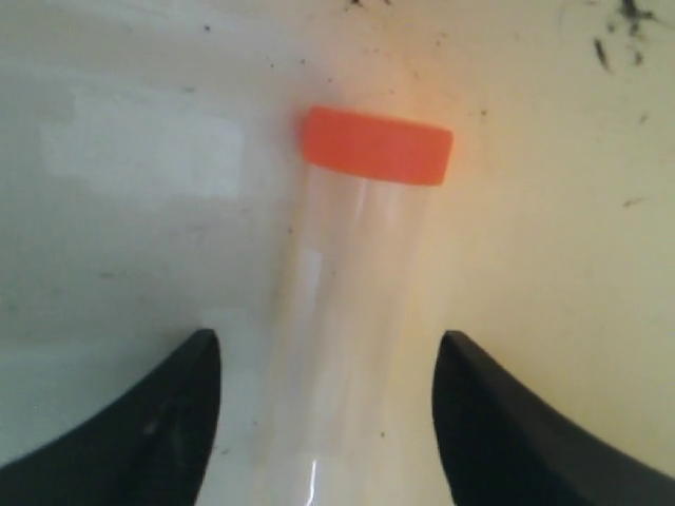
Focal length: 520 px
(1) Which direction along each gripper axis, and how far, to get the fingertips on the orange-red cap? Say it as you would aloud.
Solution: zero centimetres to the right, five centimetres up, two centimetres forward
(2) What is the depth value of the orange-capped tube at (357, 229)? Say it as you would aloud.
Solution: fourteen centimetres
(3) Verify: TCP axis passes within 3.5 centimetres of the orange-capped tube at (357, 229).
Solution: yes
